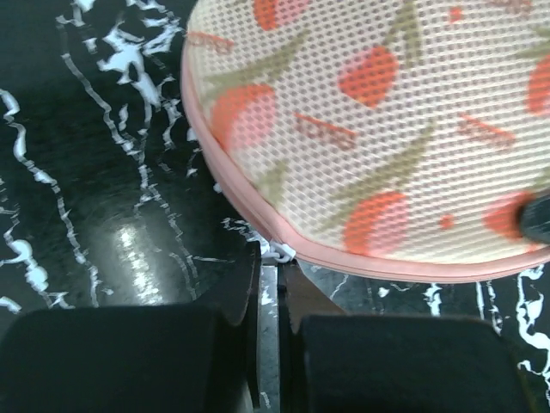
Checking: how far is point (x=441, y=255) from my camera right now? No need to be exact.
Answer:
Approximately 13 cm.
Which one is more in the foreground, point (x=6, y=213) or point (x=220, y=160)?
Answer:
Point (x=220, y=160).
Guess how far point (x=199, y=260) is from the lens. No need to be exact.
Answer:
Approximately 19 cm.
